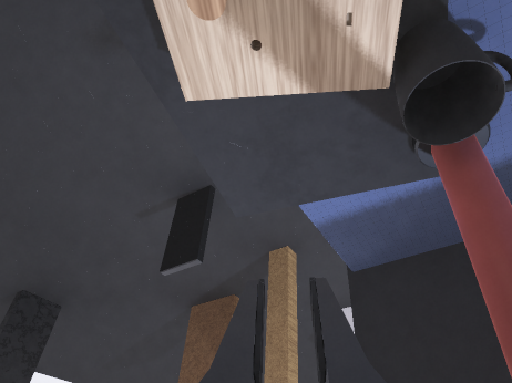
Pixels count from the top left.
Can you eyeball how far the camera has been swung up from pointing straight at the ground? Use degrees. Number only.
46
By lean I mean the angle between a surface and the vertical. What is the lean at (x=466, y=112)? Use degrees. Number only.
3
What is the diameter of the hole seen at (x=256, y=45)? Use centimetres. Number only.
1
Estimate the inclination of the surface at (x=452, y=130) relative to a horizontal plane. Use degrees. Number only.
88
